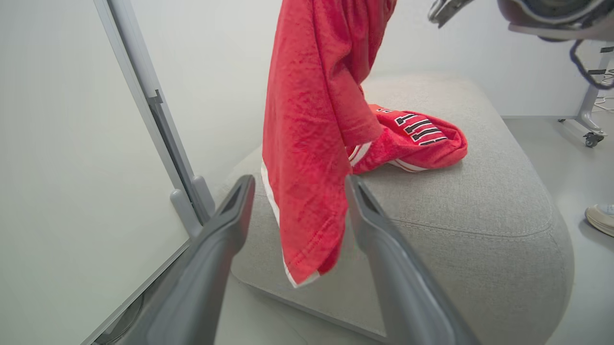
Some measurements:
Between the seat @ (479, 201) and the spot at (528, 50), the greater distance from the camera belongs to the spot at (528, 50).
